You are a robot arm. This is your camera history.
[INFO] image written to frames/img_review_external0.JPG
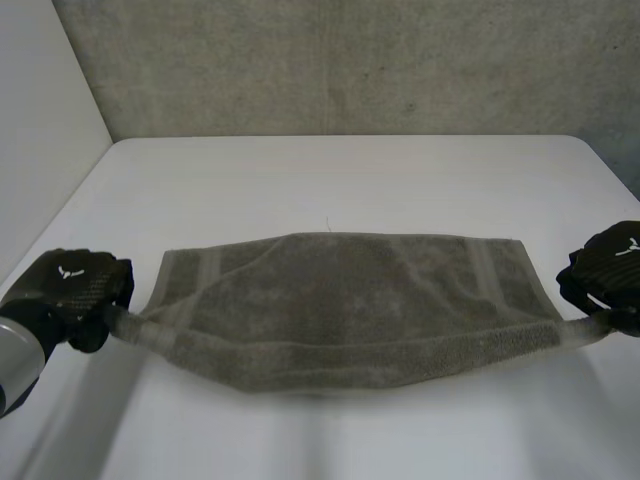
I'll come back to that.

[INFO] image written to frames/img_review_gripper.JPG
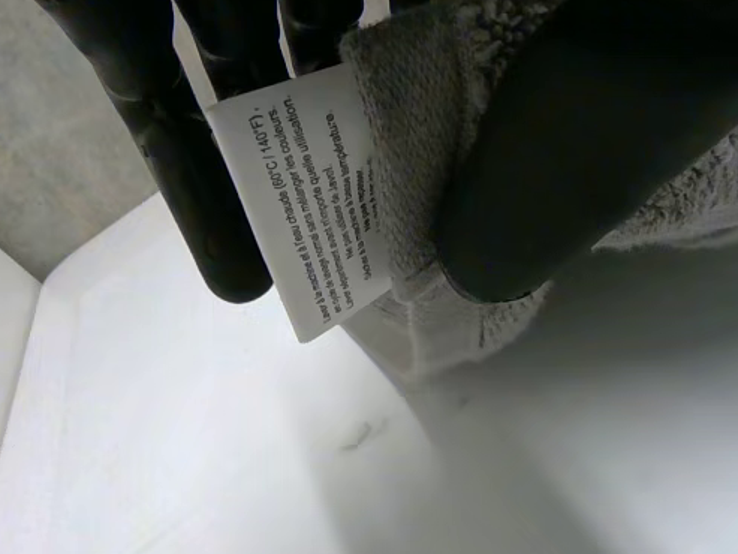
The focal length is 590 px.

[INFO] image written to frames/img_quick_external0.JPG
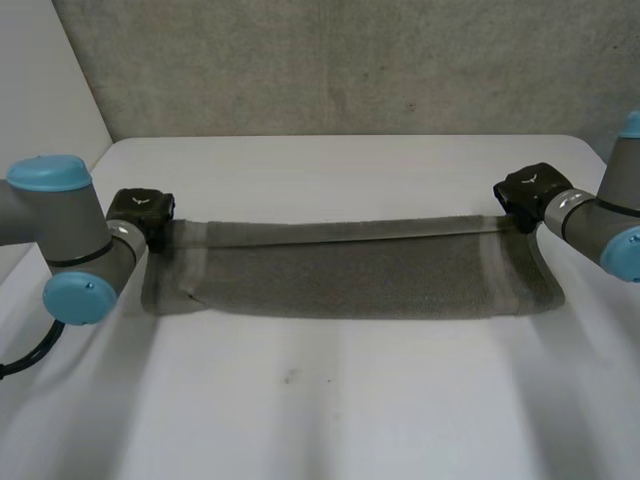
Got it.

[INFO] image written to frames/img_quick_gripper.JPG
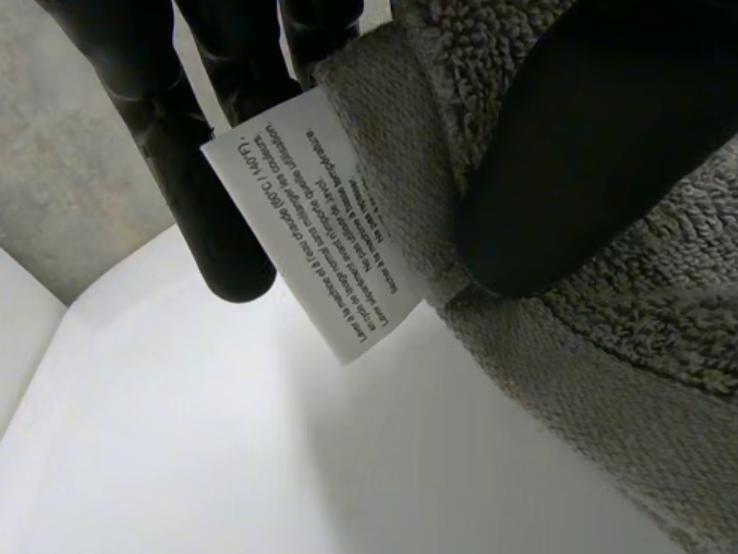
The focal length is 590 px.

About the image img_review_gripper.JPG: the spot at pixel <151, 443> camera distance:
36.7 cm
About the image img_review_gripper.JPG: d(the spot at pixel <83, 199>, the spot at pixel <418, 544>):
66.6 cm
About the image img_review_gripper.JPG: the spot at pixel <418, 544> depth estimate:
22.4 cm
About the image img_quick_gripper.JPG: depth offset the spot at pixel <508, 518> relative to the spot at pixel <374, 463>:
-3.8 cm
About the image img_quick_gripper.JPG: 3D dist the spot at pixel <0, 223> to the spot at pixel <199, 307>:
30.2 cm
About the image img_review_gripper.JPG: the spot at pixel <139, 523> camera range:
32.1 cm
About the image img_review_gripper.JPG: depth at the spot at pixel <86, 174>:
73.1 cm
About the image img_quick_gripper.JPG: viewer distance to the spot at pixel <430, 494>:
14.9 cm
